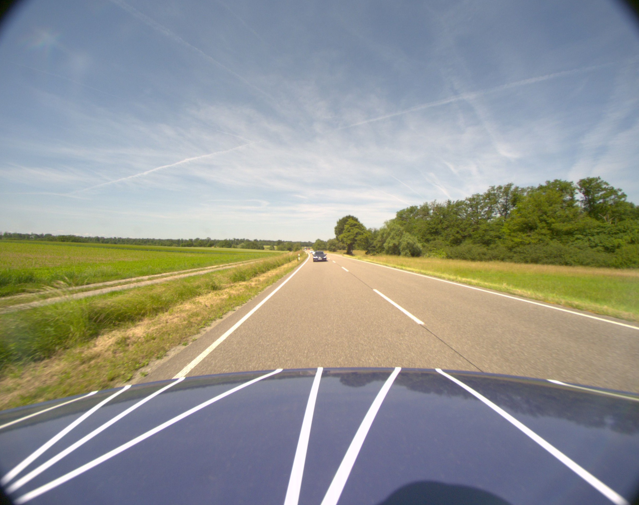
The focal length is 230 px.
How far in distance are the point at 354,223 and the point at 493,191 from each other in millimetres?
41128

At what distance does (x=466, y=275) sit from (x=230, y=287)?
2221 cm

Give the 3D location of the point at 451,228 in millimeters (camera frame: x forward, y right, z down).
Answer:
(73967, 42686, -7706)

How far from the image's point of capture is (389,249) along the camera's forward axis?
72512 mm

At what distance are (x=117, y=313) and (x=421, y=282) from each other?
1115 cm

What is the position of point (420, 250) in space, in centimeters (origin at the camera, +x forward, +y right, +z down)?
(7262, 3201, -54)

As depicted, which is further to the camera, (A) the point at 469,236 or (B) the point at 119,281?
(A) the point at 469,236

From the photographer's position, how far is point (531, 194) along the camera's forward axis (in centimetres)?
5068

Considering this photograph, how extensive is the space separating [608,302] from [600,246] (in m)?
48.8

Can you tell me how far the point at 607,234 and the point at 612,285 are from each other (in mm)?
39980

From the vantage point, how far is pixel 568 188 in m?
53.4

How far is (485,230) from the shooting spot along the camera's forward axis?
63.5 meters

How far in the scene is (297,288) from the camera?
34.5ft

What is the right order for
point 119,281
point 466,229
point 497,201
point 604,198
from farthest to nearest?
point 466,229
point 497,201
point 604,198
point 119,281

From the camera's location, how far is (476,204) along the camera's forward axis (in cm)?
6924

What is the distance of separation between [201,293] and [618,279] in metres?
33.5

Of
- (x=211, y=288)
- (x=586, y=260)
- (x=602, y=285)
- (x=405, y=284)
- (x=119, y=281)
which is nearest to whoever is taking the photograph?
(x=211, y=288)

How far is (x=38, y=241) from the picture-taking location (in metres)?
57.3

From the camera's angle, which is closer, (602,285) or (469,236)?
(602,285)

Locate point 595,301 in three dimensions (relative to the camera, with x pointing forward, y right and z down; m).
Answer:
(11.41, 13.77, 2.46)

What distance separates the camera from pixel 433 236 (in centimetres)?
7937

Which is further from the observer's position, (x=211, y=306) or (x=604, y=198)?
(x=604, y=198)

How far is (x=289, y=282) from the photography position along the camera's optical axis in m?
12.3
